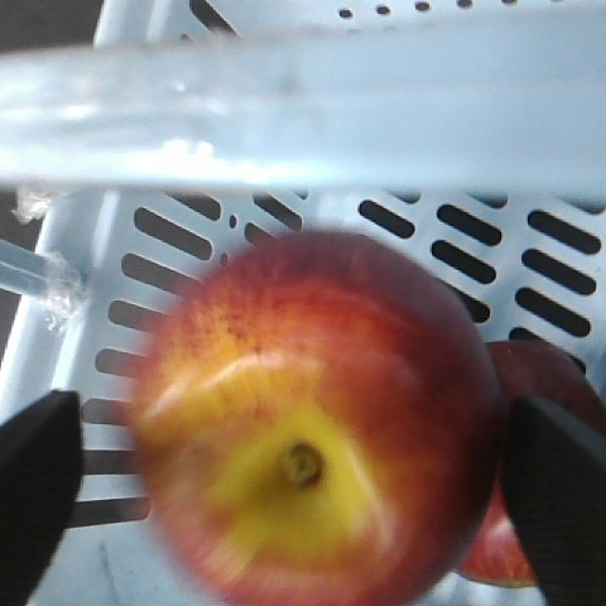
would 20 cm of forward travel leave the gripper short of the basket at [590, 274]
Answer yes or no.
No.
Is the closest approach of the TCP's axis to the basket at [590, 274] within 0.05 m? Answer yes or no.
No.
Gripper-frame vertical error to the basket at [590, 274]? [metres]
0.02 m down.
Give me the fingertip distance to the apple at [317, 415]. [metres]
0.03 m.
